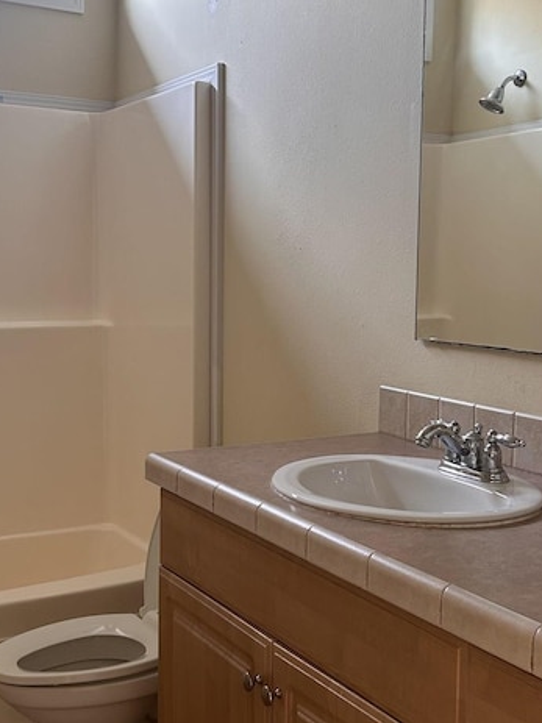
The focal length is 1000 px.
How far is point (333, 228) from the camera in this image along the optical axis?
2464 mm

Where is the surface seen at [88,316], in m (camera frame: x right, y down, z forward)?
(-0.67, -0.17, 3.72)

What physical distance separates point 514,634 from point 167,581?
39.8 inches

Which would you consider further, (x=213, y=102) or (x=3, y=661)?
(x=213, y=102)

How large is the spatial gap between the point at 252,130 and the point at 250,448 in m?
1.14

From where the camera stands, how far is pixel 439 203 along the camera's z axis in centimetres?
209

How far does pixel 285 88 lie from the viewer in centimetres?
263

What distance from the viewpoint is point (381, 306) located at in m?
2.30

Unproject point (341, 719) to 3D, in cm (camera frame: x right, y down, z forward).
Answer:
(10, 50, 140)

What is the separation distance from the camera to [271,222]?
8.93ft

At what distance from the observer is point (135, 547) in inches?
136

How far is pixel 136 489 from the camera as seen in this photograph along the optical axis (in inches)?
137

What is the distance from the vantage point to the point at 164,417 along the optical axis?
3.21 metres

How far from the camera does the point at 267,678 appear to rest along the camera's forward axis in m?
1.59

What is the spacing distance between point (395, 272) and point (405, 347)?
6.8 inches

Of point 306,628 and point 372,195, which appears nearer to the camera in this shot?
point 306,628

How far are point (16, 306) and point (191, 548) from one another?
197 cm

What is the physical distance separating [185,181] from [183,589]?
1.50 metres

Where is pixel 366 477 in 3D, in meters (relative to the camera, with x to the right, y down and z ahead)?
(0.18, 0.22, 1.90)

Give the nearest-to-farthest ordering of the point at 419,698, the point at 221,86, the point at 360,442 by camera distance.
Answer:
the point at 419,698 < the point at 360,442 < the point at 221,86

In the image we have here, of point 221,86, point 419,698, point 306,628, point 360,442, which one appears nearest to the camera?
point 419,698

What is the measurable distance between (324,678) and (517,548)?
35cm
